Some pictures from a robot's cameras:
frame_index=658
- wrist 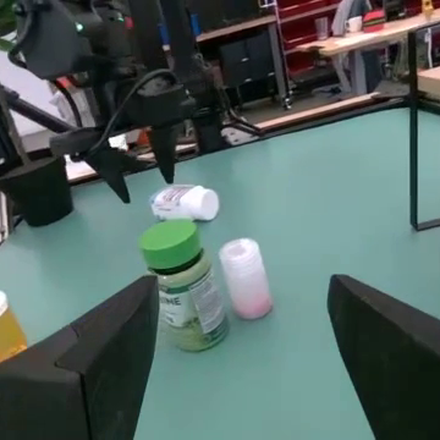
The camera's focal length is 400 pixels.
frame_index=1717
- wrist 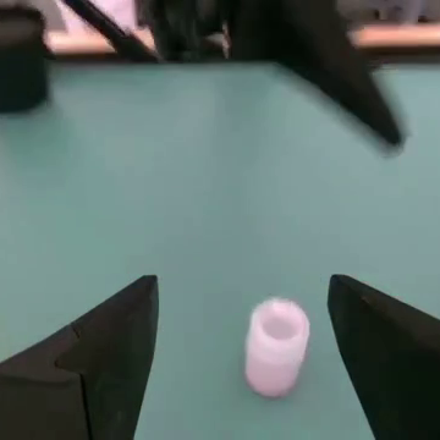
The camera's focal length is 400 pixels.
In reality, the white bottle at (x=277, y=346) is 3.3 centimetres wide.
